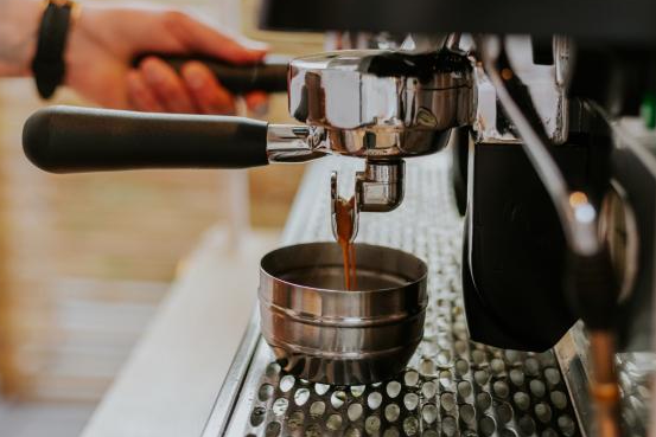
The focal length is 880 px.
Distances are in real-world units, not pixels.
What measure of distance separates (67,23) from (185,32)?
17 cm

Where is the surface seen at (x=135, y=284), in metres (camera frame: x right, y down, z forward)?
(-0.50, 0.17, 2.31)

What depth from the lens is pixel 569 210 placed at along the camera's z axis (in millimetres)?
330

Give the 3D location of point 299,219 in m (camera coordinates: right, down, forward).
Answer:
(-0.03, 0.00, 0.95)

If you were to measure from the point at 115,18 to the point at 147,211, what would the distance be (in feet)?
3.84

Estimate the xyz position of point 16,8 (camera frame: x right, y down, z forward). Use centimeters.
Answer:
(-39, -27, 112)

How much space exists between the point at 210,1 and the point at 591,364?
1735mm

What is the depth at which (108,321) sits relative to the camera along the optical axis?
2.34 metres

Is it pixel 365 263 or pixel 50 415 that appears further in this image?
pixel 50 415

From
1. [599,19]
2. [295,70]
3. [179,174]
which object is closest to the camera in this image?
[599,19]

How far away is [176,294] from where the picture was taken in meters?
1.28

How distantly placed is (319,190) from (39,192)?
1360 millimetres

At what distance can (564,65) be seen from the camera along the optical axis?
1.65 ft

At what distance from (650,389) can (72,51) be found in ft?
3.03

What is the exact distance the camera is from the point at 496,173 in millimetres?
563

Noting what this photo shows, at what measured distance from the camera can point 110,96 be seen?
44.9 inches

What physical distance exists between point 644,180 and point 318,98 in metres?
0.18

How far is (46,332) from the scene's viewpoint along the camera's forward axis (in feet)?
7.75

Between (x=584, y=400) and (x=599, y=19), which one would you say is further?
(x=584, y=400)

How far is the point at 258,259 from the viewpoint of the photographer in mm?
1524

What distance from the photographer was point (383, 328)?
21.7 inches

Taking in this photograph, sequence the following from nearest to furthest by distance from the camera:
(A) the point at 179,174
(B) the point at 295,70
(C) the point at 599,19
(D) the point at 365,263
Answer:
(C) the point at 599,19, (B) the point at 295,70, (D) the point at 365,263, (A) the point at 179,174
